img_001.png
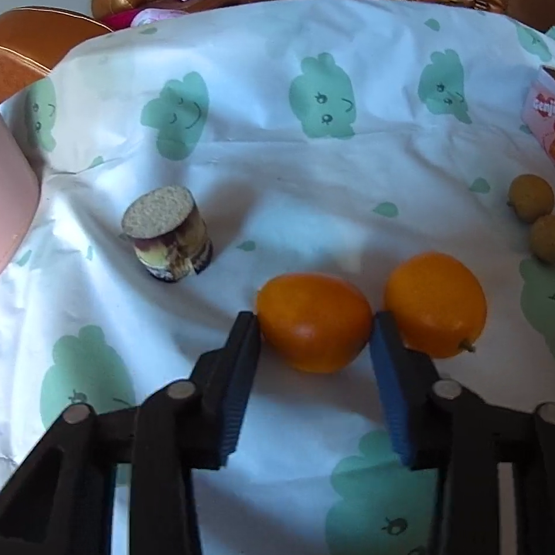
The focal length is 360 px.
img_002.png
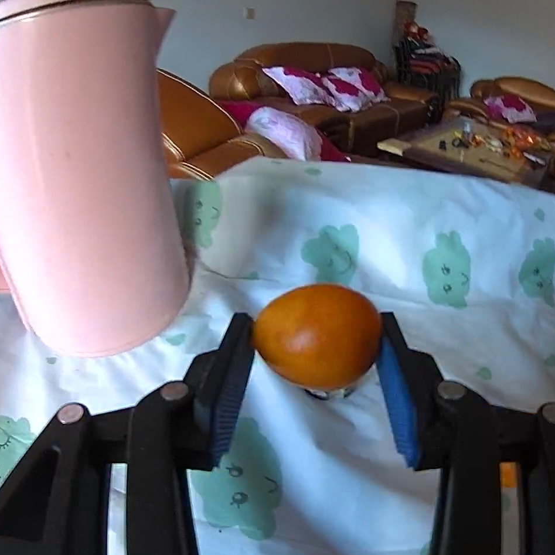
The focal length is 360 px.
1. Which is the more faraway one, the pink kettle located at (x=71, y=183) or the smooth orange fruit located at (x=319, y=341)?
pink kettle
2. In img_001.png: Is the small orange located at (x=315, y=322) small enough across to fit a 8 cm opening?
Yep
